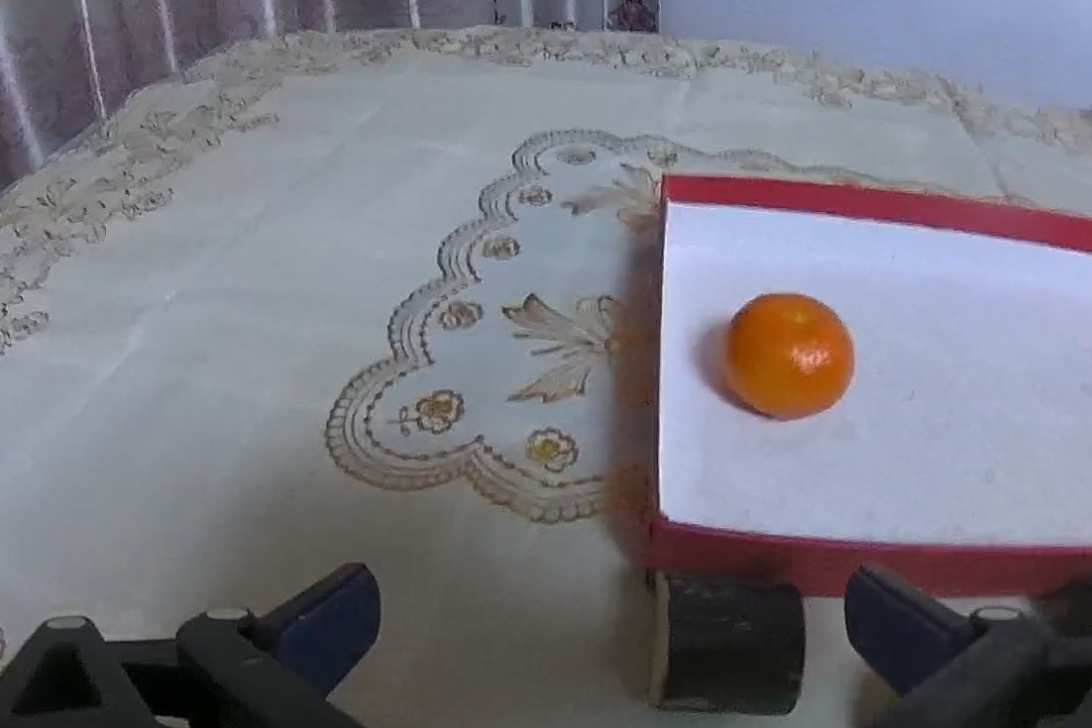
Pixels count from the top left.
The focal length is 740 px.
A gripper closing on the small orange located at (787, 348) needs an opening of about 4 cm.
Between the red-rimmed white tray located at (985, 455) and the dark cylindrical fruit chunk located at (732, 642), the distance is 14 cm.
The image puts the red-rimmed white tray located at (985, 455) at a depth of 24 cm.
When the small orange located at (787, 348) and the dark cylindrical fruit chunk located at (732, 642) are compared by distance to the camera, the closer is the dark cylindrical fruit chunk.
